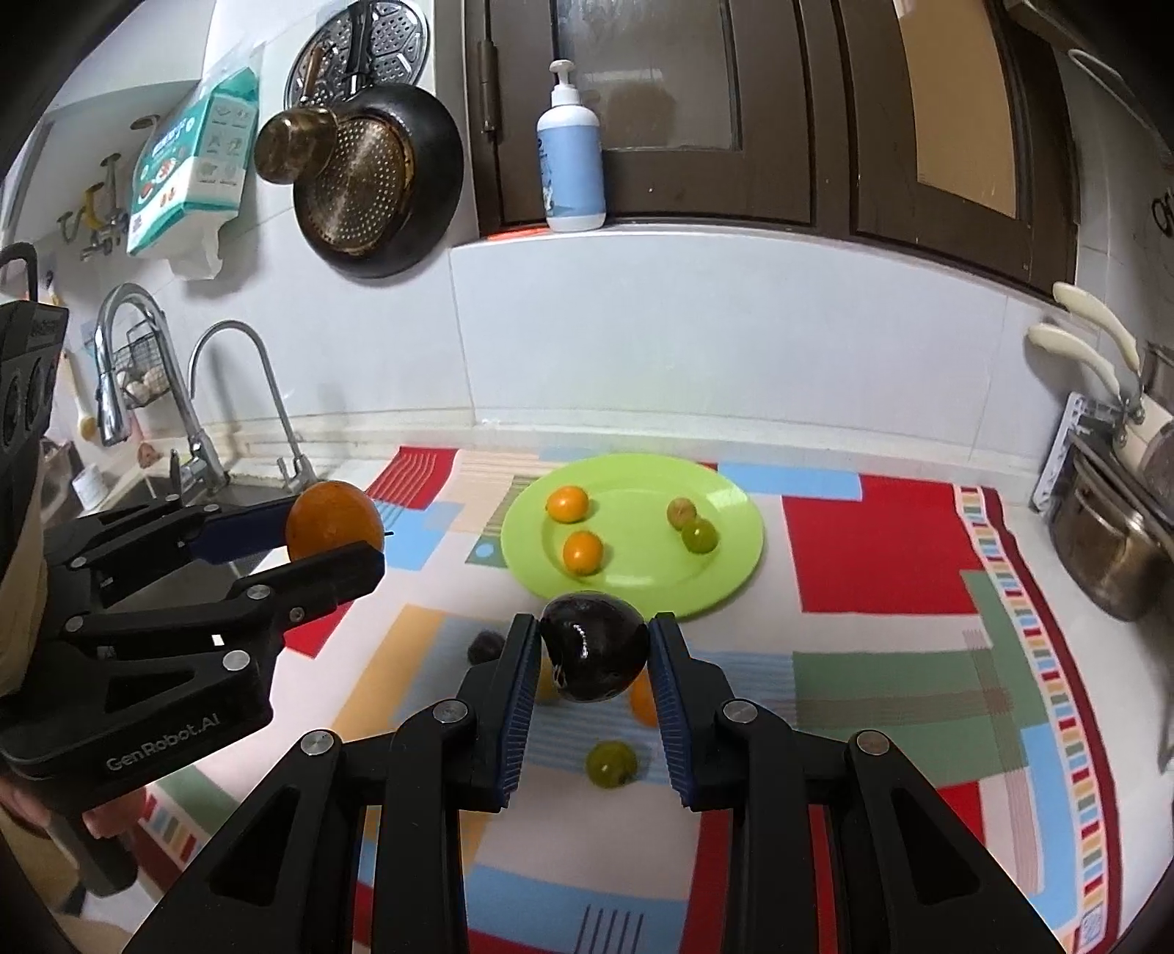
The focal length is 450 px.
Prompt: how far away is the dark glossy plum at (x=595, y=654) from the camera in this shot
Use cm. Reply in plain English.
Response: The dark glossy plum at (x=595, y=654) sits 10.8 centimeters from the camera.

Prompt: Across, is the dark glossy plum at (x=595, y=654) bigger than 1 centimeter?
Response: Yes.

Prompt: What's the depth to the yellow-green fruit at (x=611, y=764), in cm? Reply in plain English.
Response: In this image, the depth of the yellow-green fruit at (x=611, y=764) is roughly 20.7 centimeters.

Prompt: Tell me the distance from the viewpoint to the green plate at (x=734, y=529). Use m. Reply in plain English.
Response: Relative to the camera, the green plate at (x=734, y=529) sits at a depth of 0.368 meters.

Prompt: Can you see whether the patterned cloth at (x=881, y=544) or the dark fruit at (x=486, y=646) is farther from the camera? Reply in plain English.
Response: Between the patterned cloth at (x=881, y=544) and the dark fruit at (x=486, y=646), the object deeper in the scene is the patterned cloth.

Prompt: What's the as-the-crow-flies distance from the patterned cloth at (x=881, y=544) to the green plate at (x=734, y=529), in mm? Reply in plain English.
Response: The distance separating the patterned cloth at (x=881, y=544) and the green plate at (x=734, y=529) is roughly 148 millimeters.

